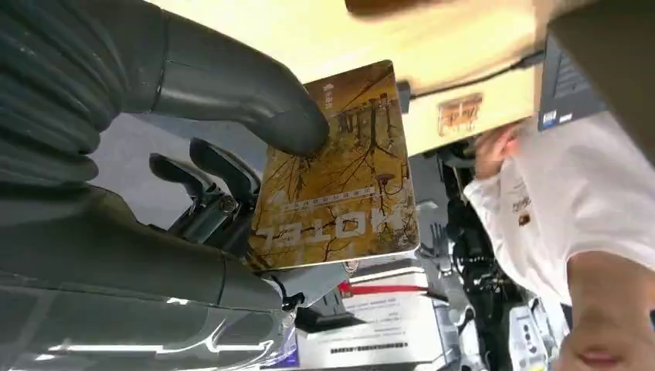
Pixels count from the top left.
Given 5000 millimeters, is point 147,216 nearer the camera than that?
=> Yes
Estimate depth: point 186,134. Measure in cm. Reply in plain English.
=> Measured from the camera, point 186,134 is 179 centimeters away.
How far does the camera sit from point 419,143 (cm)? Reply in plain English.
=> The estimated depth of point 419,143 from the camera is 56 centimeters.
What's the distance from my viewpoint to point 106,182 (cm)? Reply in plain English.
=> The camera sees point 106,182 at a depth of 220 centimeters.
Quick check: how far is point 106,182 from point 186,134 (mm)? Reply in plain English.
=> The vector from point 106,182 to point 186,134 has a length of 855 millimeters.
